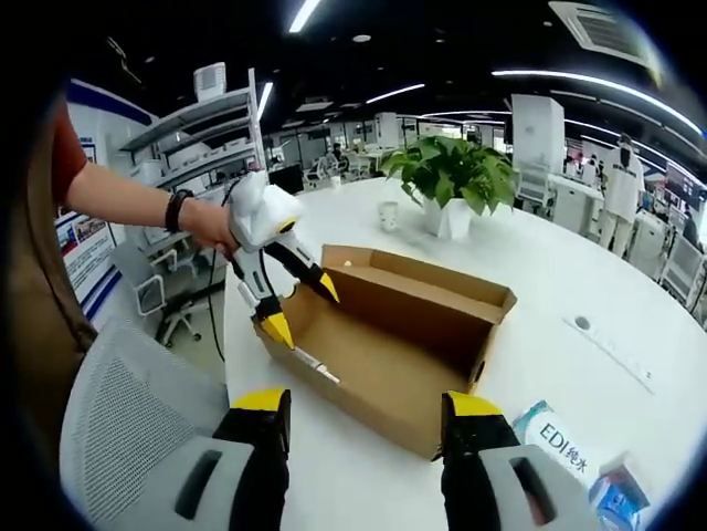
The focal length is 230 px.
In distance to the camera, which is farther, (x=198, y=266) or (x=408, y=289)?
(x=198, y=266)

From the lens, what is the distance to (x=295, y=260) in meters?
0.309

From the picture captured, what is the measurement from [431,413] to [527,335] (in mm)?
220

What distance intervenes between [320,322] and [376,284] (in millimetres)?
132

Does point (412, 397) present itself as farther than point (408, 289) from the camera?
No

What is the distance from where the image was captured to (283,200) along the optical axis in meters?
0.229

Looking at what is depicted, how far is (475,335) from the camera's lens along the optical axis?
0.266 metres

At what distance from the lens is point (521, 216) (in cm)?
81.2

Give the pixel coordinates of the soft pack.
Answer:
(580, 459)

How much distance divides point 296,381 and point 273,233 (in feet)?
0.675

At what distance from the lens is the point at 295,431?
24.1 cm

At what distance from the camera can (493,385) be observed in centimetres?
26.3

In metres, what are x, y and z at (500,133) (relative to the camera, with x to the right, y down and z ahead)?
(3.183, -3.592, 3.957)

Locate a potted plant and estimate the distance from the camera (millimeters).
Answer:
[449, 183], 481 millimeters

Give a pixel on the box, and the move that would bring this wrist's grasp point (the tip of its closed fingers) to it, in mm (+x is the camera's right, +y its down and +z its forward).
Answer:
(388, 333), offset (25, 21, 241)

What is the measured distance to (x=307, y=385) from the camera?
0.300 metres

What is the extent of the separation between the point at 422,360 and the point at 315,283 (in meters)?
0.188

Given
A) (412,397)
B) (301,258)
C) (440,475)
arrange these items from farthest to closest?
(301,258)
(412,397)
(440,475)

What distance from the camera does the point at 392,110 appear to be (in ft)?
15.574

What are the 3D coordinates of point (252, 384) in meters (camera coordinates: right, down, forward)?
(-0.172, 0.150, 0.303)
